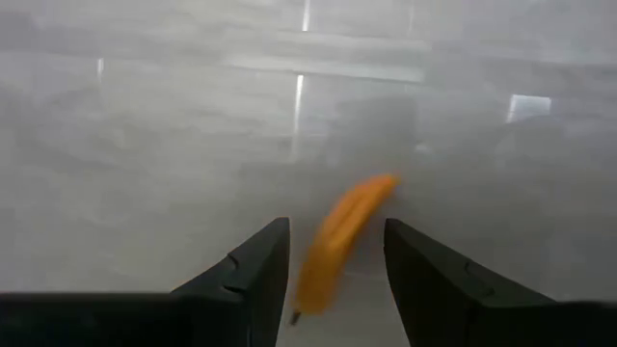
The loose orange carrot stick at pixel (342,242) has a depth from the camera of 111mm.
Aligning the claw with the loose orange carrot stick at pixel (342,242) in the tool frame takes 1mm right and 6mm down.
